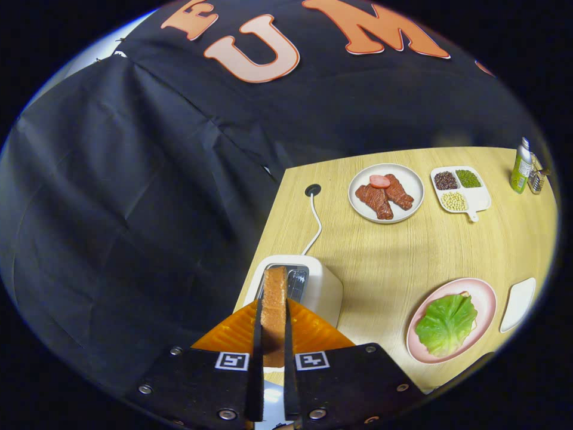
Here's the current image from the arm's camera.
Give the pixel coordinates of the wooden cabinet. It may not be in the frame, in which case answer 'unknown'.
unknown
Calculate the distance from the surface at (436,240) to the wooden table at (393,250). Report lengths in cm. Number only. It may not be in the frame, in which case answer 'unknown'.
11
